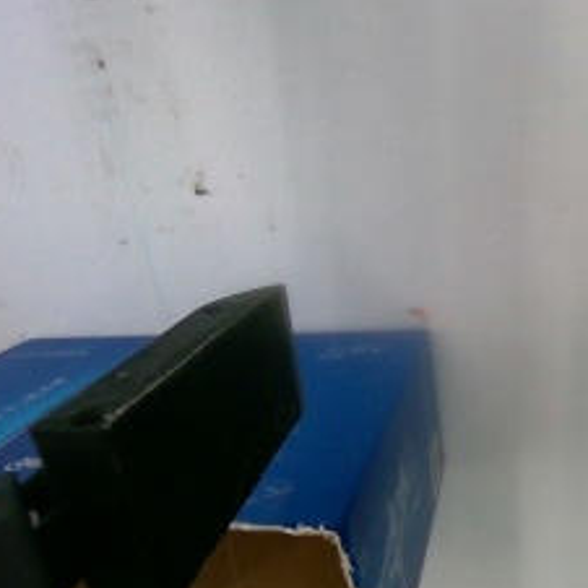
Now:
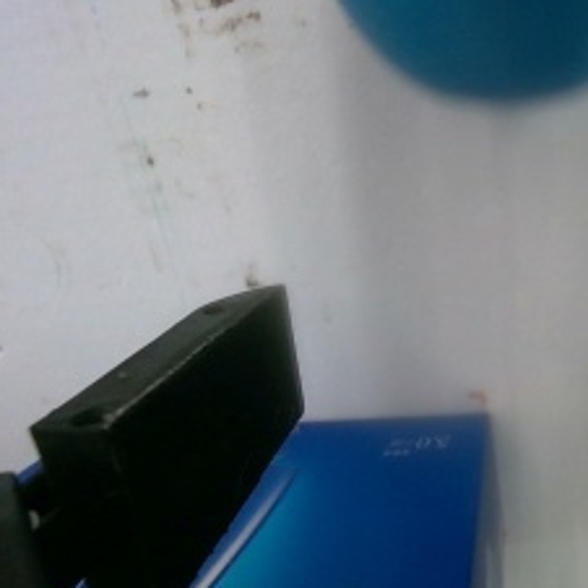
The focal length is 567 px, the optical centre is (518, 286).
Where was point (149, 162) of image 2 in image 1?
[100, 65]
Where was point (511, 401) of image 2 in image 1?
[450, 320]
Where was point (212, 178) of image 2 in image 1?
[161, 83]
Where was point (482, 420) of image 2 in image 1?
[422, 336]
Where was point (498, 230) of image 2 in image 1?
[437, 144]
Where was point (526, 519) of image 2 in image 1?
[466, 440]
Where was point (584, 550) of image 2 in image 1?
[523, 475]
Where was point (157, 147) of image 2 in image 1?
[107, 49]
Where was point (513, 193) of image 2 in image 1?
[452, 107]
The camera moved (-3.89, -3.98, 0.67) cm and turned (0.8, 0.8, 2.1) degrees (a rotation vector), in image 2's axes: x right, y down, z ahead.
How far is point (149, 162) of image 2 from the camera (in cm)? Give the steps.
Same point in image 1: (100, 65)
Lens distortion: small
Corrected for the turn = (100, 65) rotated by (-0.8, -0.8, -2.1) degrees = (82, 87)
Shift in y = 87 - 162 = -75 px
Pixels from centre = 87 - 286 = -199 px
Depth = (focal length * move down - pixels from centre * move ahead) / shift = (567 * (-3.98) - (-199) * 0.67) / (-75) = (-2256.66 - (-133.33)) / (-75) = -2123.33 / (-75) = 28.3 cm
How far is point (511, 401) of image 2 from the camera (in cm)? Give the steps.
Same point in image 1: (450, 320)
Lens distortion: small
Corrected for the turn = (450, 320) rotated by (-0.8, -0.8, -2.1) degrees = (443, 331)
Shift in y = 331 - 401 = -70 px
Pixels from centre = 331 - 286 = 45 px
Depth = (focal length * move down - pixels from centre * move ahead) / shift = (567 * (-3.98) - 45 * 0.67) / (-70) = (-2256.66 - 30.15) / (-70) = -2286.81 / (-70) = 32.7 cm
